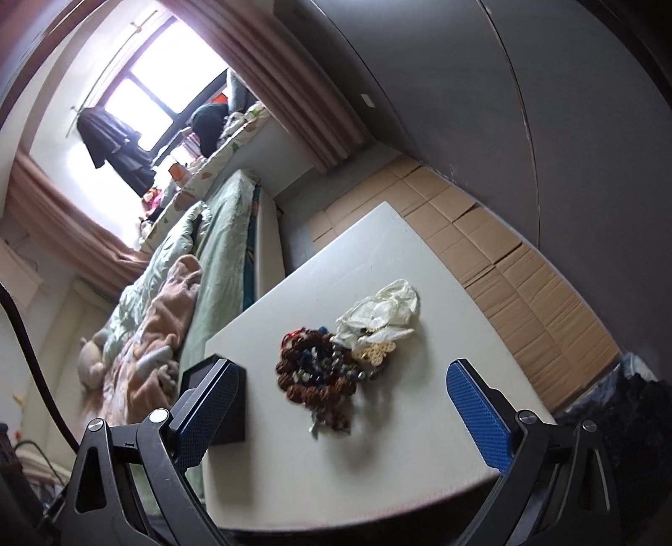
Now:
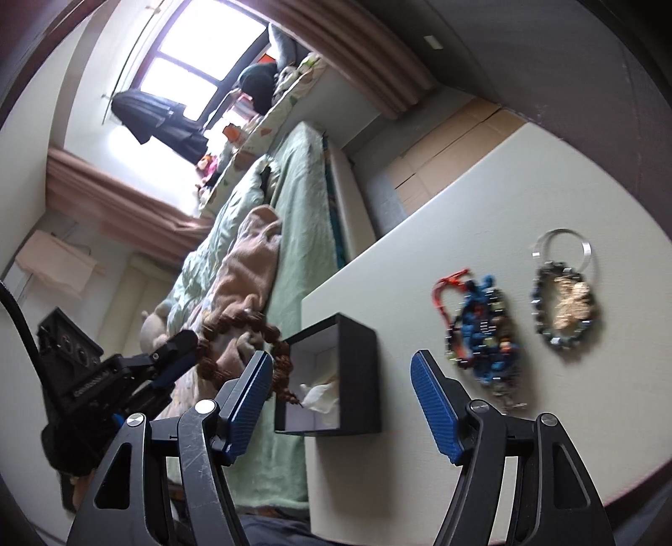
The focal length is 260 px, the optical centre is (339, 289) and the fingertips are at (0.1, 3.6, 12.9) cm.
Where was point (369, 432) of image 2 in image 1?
[238, 441]
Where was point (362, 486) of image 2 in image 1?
[234, 481]
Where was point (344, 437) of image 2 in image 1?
[223, 445]
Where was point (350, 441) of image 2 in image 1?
[227, 448]
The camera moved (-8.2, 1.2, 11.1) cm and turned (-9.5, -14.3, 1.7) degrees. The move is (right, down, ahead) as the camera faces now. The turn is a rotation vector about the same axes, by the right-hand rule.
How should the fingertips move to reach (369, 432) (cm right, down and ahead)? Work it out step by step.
In image 1: (238, 441)
Lens distortion: too large to triangulate
Depth ≈ 21.2 cm
Right of the camera ≈ 2.7 cm
Down from the camera ≈ 13.1 cm
Offset = (right, down, depth) - fingertips = (2.7, 13.1, 21.2) - (0.1, 3.6, 12.9) = (2.6, 9.5, 8.3) cm
Between the fingers? no
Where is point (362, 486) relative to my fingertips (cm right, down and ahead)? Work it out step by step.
In image 1: (234, 481)
Lens distortion: too large to triangulate
Depth ≈ 19.9 cm
Right of the camera ≈ 2.2 cm
Down from the camera ≈ 19.2 cm
Offset = (right, down, depth) - fingertips = (2.2, 19.2, 19.9) - (0.1, 3.6, 12.9) = (2.1, 15.6, 7.0) cm
Between the fingers? no
